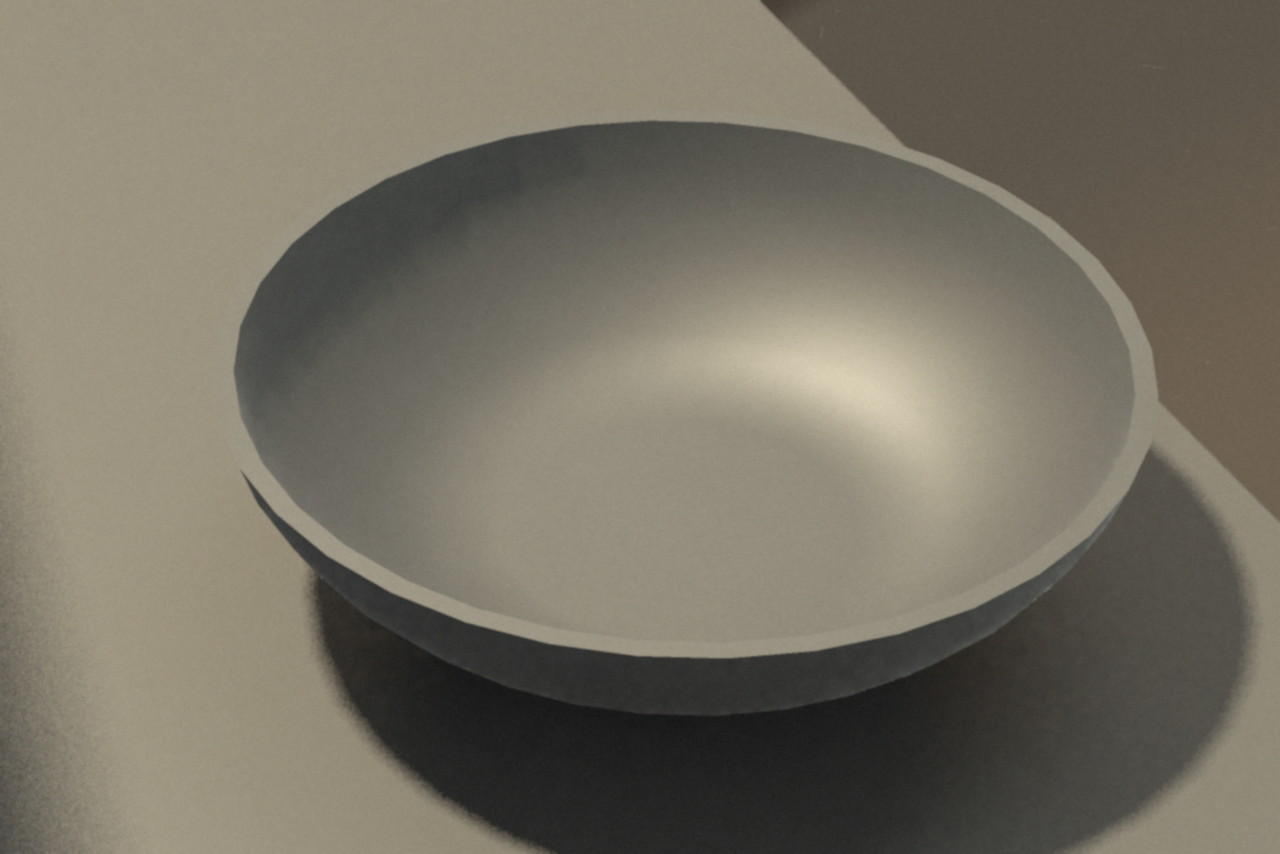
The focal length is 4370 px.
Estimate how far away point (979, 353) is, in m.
0.606
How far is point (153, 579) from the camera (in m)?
0.585
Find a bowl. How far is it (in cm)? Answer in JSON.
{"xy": [683, 405], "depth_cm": 61.3}
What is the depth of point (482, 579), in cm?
58.0
